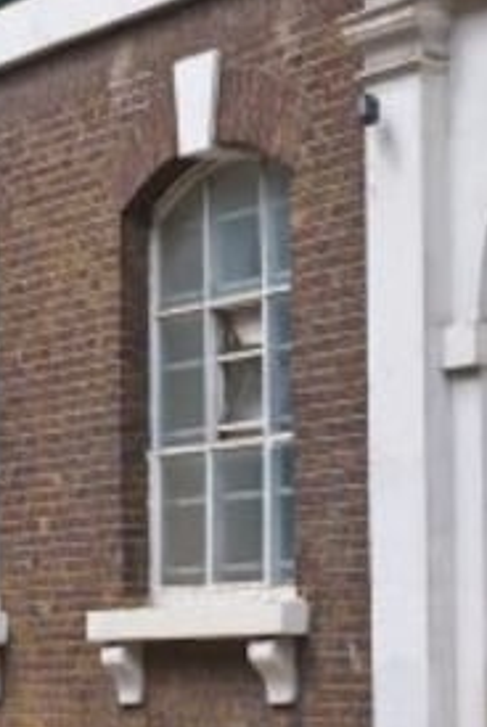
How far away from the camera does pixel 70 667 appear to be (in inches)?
588

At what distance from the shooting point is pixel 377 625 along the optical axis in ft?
40.9

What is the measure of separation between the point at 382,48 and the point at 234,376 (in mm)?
2062

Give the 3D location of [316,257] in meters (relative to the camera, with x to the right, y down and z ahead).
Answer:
(0.29, -0.43, 13.15)

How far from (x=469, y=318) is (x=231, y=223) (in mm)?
2146

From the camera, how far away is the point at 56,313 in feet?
49.6

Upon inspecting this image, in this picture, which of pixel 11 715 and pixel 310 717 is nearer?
pixel 310 717

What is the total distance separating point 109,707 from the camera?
14.6 metres

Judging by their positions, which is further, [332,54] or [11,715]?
[11,715]

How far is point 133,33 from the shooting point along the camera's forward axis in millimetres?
14620

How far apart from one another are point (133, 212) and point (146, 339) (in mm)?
574

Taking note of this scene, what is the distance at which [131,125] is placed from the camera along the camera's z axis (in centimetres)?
1459

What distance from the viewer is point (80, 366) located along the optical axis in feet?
48.9

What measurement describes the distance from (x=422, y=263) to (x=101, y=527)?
294cm

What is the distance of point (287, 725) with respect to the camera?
13236 mm

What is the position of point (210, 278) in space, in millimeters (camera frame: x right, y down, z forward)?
(-145, -371, 14238)

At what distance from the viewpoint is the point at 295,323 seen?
13.3 metres

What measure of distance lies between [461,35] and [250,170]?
189 cm

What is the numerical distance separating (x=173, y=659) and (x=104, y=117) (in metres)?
2.55

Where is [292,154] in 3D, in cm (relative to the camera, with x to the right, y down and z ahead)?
(20, -86, 1334)
